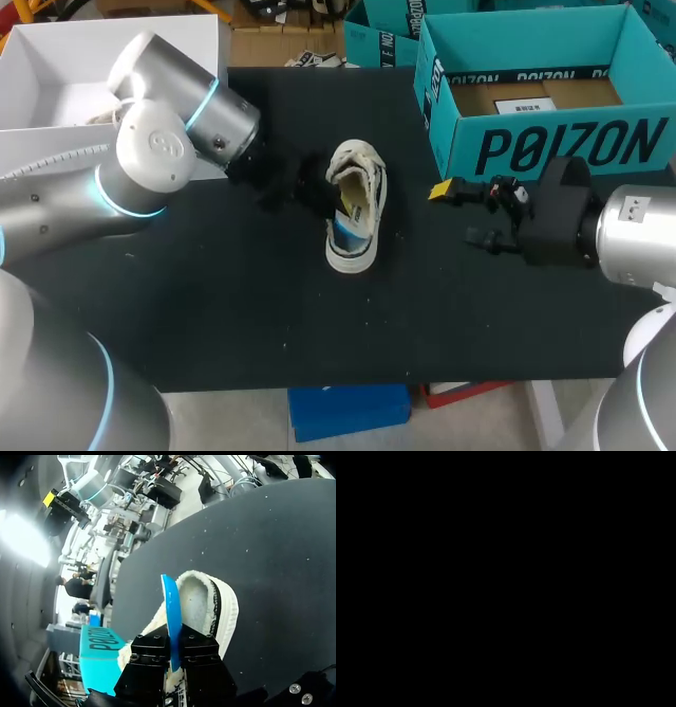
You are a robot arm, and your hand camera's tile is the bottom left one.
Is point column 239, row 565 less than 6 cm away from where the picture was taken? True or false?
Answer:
False.
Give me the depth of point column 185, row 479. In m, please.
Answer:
1.923 m.
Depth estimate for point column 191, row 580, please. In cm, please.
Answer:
14.0 cm.
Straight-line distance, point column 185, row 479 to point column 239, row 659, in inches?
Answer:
113.6 in.
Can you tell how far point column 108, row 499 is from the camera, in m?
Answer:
0.355 m.
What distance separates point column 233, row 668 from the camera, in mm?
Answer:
105 mm.
